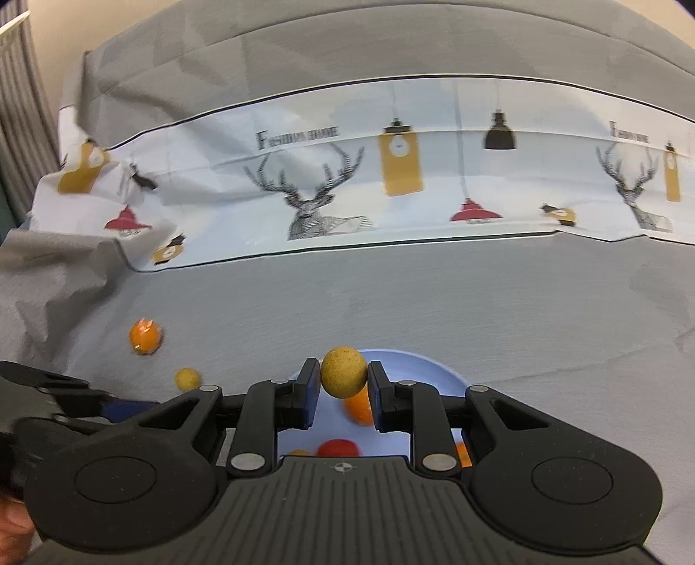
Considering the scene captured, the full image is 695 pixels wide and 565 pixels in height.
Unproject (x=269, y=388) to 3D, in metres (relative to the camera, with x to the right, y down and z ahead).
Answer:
(-0.023, 0.029, 0.094)

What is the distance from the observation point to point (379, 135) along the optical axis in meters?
0.469

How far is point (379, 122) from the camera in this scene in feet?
1.500

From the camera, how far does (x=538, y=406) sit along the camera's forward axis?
0.243 meters

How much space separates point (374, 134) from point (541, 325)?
367 mm

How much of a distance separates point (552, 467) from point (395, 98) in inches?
20.09

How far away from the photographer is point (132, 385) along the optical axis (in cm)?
30.4

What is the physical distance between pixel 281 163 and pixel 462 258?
0.316 m

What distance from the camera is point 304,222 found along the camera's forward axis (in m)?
0.488

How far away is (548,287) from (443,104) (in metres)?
0.315

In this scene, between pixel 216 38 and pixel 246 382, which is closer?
pixel 246 382

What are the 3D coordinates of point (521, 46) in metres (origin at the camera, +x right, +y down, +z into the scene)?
(0.283, -0.394, 0.351)

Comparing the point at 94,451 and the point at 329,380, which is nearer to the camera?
the point at 94,451

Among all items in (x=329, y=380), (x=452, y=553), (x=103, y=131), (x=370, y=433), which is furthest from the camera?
(x=103, y=131)

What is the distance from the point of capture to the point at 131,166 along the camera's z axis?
0.440 meters

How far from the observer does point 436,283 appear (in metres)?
0.368

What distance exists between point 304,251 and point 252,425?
378 millimetres

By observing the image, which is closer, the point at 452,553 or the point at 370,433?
the point at 452,553

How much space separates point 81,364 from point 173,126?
0.405 meters

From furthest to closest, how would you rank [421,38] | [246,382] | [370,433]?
[421,38] → [246,382] → [370,433]

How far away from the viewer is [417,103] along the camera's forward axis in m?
0.434

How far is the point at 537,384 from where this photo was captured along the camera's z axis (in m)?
0.259

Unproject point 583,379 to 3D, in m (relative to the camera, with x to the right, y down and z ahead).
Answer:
(0.235, 0.087, 0.249)
